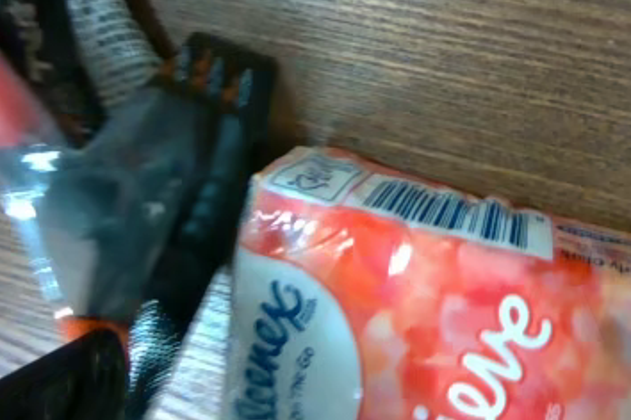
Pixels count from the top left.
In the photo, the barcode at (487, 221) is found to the right of the gripper.
